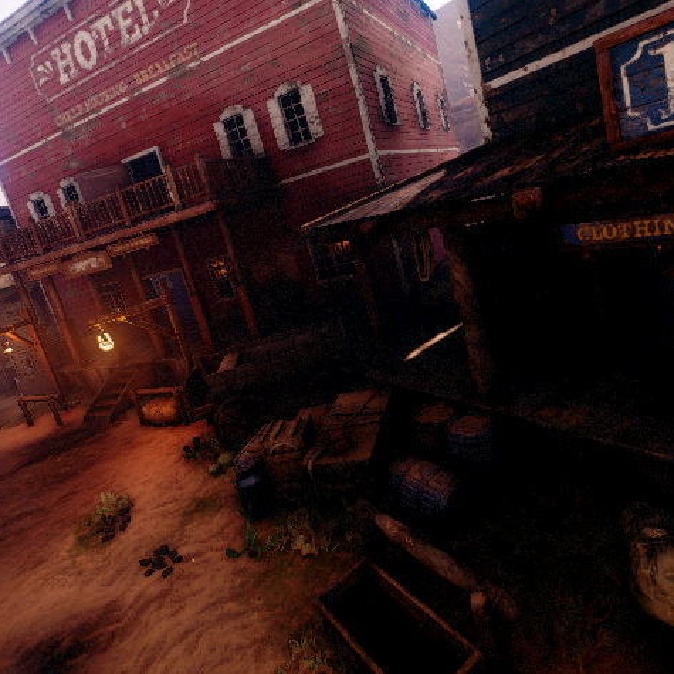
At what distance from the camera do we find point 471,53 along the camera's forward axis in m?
6.15

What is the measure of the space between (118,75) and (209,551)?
576 inches

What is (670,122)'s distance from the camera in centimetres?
316

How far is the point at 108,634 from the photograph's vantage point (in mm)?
5649

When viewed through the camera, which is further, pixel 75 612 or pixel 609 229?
pixel 75 612

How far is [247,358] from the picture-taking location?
10.0 metres

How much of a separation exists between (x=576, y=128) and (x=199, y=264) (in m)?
12.9

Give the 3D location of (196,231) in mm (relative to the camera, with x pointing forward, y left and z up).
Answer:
(15011, 4707, 3574)

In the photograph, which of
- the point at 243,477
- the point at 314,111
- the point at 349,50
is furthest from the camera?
the point at 314,111

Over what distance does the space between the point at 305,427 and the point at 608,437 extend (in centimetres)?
380

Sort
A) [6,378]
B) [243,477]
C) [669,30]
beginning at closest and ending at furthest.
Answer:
[669,30] → [243,477] → [6,378]

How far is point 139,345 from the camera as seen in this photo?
16.5 meters

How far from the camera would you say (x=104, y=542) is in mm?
7423

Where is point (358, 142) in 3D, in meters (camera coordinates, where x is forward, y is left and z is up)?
(11.64, -0.57, 5.22)

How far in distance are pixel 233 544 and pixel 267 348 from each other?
14.3 ft

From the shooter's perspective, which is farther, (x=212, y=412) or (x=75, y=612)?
(x=212, y=412)

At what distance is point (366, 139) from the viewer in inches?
453

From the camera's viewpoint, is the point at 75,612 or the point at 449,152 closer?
the point at 75,612

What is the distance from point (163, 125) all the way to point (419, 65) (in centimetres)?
1000

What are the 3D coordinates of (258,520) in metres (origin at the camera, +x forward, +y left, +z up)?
(6.86, 1.12, -2.59)

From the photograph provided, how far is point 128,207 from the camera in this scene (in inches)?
465

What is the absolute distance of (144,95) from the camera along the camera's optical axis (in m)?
13.9

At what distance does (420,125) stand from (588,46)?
11.5 metres
